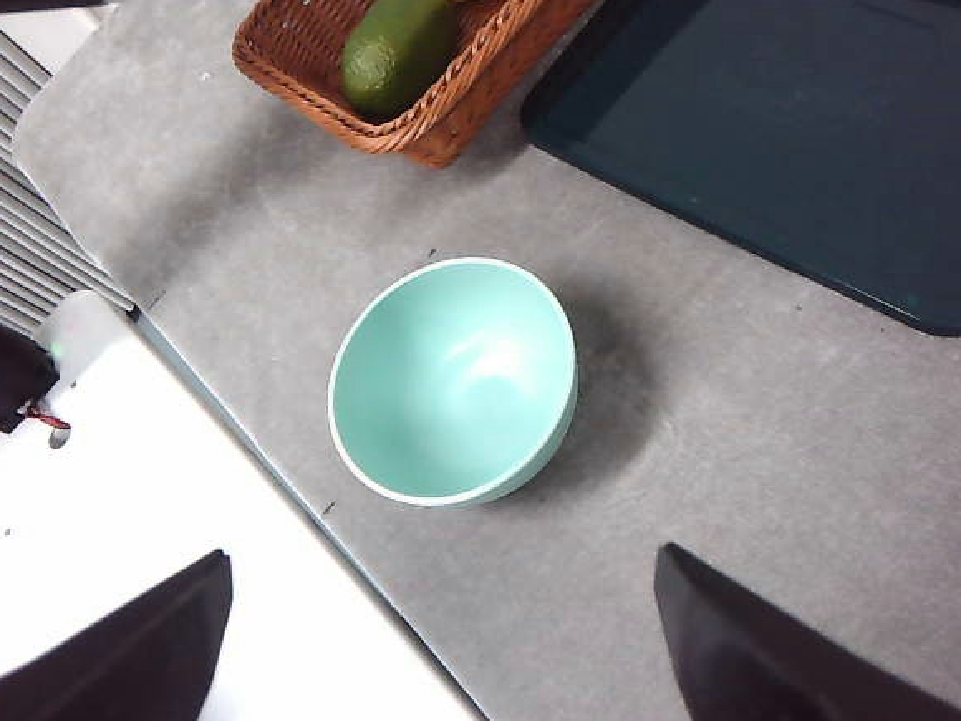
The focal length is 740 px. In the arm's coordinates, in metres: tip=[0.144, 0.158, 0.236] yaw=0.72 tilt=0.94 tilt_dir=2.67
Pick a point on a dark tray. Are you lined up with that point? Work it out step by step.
Dark tray: pixel (781, 126)
Where the gripper would land if lowered straight down: (681, 695)
Error right in the image: about 0.083 m
Error up in the image: about 0.256 m
Image right, in the arm's axes = (cos(yaw), sin(yaw)) = (cos(0.72), sin(0.72)) = (0.752, 0.659)
Image up, in the arm's axes = (-sin(yaw), cos(yaw)) = (-0.659, 0.752)
Move = error right * image right + error up * image up = 0.083 * (0.752, 0.659) + 0.256 * (-0.659, 0.752) = (-0.106, 0.247) m
Goal = tip + move = (0.144, 0.158) + (-0.106, 0.247) = (0.038, 0.405) m
Distance to move = sqrt((-0.106)^2 + 0.247^2) = 0.269 m
Lined up (within 0.02 m)? 0.269 >= 0.02, so no
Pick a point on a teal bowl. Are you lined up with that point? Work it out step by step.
Teal bowl: pixel (454, 380)
Where the gripper would land if lowered straight down: (681, 695)
Error right in the image: about -0.093 m
Error up in the image: about 0.153 m
Image right, in the arm's axes = (cos(yaw), sin(yaw)) = (cos(0.72), sin(0.72)) = (0.752, 0.659)
Image up, in the arm's axes = (-sin(yaw), cos(yaw)) = (-0.659, 0.752)
Move = error right * image right + error up * image up = -0.093 * (0.752, 0.659) + 0.153 * (-0.659, 0.752) = (-0.171, 0.054) m
Goal = tip + move = (0.144, 0.158) + (-0.171, 0.054) = (-0.027, 0.212) m
Distance to move = sqrt((-0.171)^2 + 0.054^2) = 0.179 m
Lined up (within 0.02 m)? 0.179 >= 0.02, so no
